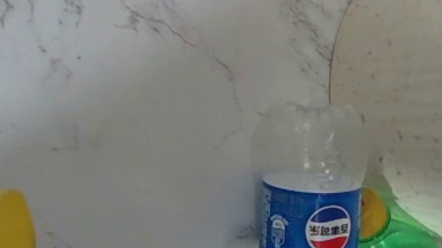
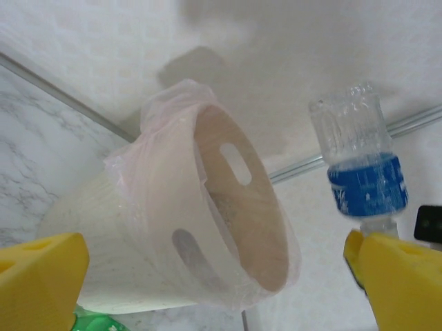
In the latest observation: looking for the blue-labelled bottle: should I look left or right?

Right.

